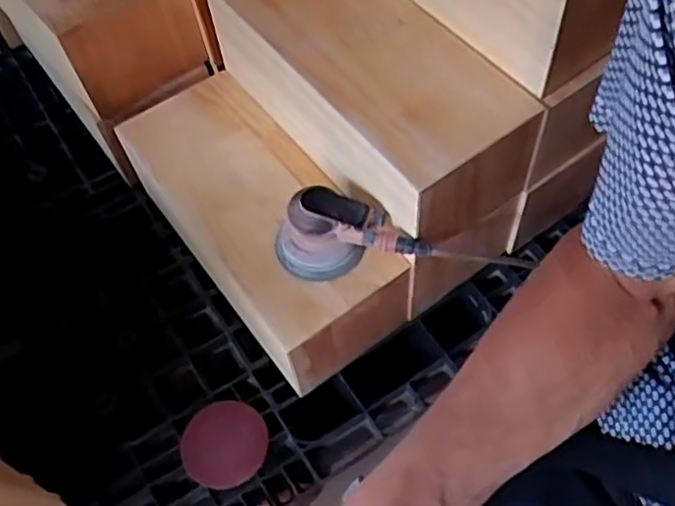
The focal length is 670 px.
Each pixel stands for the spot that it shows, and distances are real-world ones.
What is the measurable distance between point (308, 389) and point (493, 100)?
1.517ft

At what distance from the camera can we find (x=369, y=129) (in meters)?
0.765

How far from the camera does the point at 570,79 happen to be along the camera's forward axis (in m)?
0.780

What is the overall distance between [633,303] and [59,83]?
3.656 ft

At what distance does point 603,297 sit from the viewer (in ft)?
1.276

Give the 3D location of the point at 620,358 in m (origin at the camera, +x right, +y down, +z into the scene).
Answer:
(0.168, 0.063, 0.390)

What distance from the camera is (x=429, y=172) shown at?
2.388 ft

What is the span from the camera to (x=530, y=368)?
385 millimetres

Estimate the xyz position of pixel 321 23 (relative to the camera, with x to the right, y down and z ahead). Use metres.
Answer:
(-0.020, -0.286, 0.832)

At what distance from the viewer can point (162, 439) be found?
950 millimetres

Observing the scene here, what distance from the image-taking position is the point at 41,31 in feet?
3.238

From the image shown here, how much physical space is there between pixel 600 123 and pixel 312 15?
0.542 meters

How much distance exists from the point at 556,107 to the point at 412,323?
369mm

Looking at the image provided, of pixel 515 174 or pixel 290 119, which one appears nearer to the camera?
pixel 515 174

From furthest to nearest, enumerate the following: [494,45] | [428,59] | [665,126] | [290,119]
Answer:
1. [290,119]
2. [428,59]
3. [494,45]
4. [665,126]

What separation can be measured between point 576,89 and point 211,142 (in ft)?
1.666

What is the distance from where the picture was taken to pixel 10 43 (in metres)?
1.377

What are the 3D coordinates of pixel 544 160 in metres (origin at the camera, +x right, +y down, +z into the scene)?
(0.271, -0.122, 0.866)

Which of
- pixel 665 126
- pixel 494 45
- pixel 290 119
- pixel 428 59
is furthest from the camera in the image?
pixel 290 119

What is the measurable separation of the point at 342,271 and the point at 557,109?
329 mm

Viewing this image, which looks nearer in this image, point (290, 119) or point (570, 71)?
point (570, 71)

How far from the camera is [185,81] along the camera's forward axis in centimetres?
106.8

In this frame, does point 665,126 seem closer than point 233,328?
Yes
